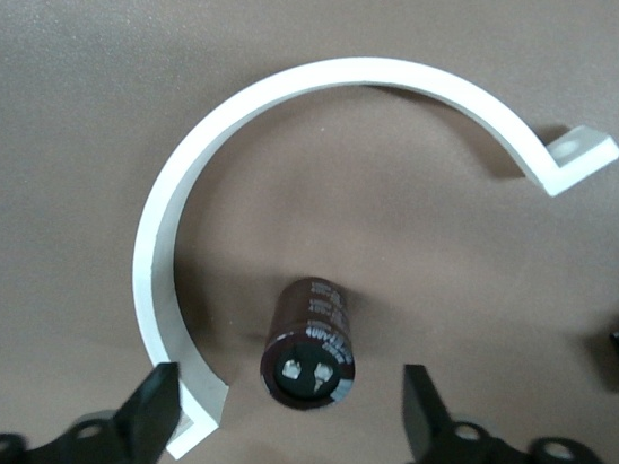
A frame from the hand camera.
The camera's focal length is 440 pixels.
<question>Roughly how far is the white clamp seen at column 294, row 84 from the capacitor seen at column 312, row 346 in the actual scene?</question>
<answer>3.2 inches.</answer>
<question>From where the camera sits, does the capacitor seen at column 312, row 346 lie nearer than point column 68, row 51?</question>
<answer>Yes.</answer>
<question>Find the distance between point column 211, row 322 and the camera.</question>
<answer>7.3 inches.</answer>
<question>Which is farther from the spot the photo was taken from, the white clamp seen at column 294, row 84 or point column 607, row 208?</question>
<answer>Point column 607, row 208.</answer>
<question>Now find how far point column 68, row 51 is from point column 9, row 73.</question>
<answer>1.0 inches.</answer>
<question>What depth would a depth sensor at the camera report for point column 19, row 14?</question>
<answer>6.2 inches.</answer>
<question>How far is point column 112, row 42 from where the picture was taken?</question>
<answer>6.2 inches.</answer>
